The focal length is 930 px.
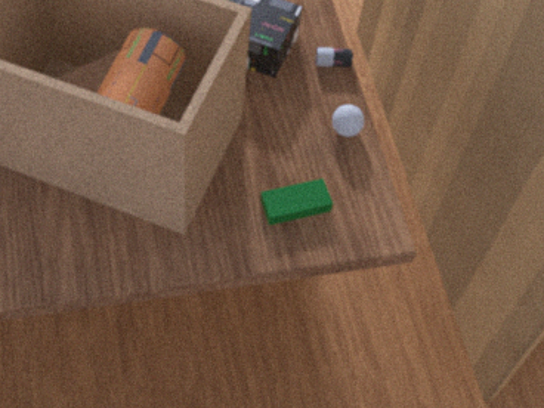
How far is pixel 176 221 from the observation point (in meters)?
1.161

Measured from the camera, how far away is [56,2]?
3.934 feet

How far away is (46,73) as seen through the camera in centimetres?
129.5

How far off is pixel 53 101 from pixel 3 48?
6.55 inches

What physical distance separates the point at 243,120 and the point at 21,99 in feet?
1.102

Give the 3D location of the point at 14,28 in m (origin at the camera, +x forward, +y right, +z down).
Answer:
(1.157, -0.328, -0.222)

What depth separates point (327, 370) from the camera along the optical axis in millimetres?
1775

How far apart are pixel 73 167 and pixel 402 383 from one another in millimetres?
877

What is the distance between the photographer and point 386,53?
202.2 cm

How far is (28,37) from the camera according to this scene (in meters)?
1.209

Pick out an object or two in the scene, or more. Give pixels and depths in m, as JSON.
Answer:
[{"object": "ball", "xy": [348, 120], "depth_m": 1.249}, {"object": "jar", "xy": [144, 70], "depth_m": 1.085}, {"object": "battery", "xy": [334, 56], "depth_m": 1.324}, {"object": "block", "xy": [296, 201], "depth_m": 1.199}]

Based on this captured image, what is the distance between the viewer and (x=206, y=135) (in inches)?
43.32

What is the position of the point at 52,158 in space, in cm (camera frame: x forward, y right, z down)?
(114.8, -27.3, -5.6)

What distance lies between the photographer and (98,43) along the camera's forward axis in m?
1.241
